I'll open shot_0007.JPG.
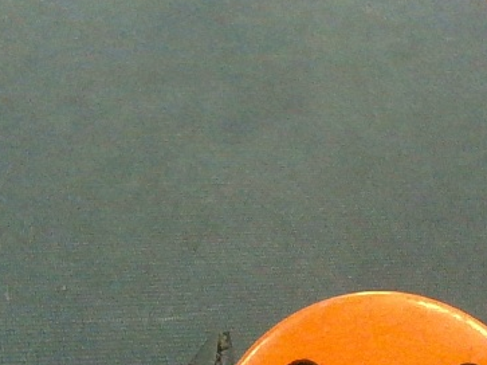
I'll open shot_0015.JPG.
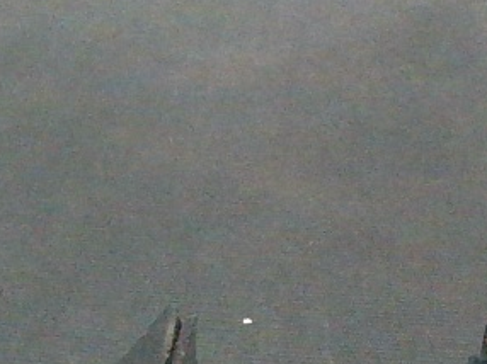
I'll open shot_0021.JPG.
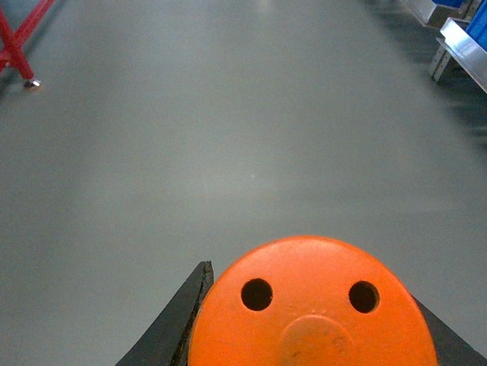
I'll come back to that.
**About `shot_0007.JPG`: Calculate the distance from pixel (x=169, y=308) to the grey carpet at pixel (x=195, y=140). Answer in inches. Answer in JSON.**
{"answer_in": 5.2}

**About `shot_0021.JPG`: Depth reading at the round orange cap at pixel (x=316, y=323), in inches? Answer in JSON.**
{"answer_in": 2.4}

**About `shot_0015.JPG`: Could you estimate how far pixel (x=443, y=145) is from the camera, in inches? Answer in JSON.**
{"answer_in": 16.6}

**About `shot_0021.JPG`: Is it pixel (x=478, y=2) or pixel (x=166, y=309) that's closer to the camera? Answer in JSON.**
{"answer": "pixel (x=166, y=309)"}

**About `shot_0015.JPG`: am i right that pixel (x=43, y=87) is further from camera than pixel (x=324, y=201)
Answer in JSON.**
{"answer": true}

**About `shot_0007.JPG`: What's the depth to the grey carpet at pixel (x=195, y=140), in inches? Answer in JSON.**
{"answer_in": 14.7}

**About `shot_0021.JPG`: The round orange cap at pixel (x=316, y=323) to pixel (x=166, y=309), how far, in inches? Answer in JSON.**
{"answer_in": 1.3}

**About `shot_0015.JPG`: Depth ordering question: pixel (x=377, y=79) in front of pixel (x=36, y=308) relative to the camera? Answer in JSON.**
{"answer": false}

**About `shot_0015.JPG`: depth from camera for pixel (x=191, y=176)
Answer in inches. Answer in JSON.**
{"answer_in": 17.1}

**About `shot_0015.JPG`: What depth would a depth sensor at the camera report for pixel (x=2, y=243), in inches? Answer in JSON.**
{"answer_in": 16.5}

